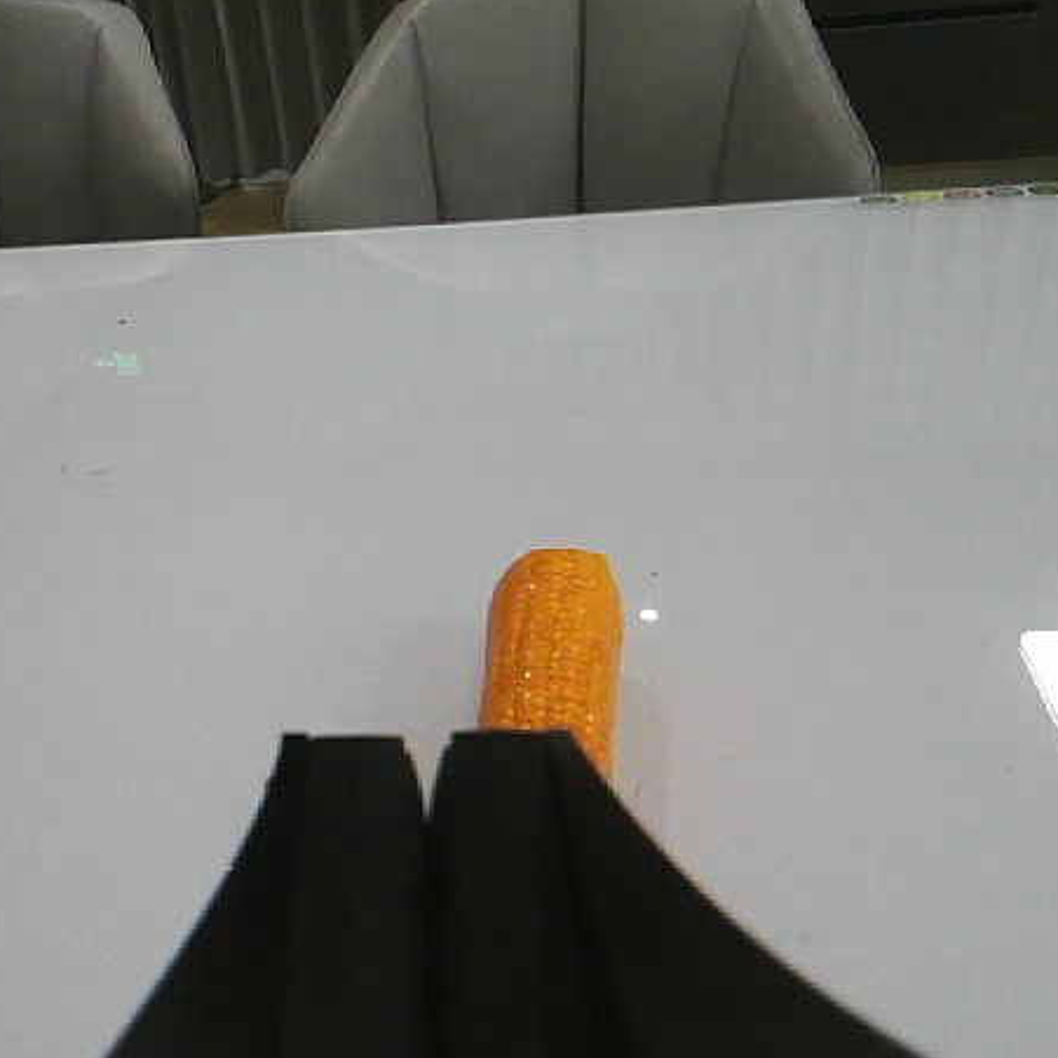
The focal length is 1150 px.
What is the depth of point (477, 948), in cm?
8.8
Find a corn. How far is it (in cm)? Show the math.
Pixel: (554, 604)
Opposite edges: (488, 654), (617, 664)
Apparent span = √((617 − 488)² + (664 − 654)²) = 129 px
Real span ≈ 3.9 cm
Distance = focal length × real span ÷ apparent span = 1150 × 3.9 ÷ 129 = 34.8 cm
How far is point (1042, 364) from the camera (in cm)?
56.9
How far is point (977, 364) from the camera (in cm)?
57.6
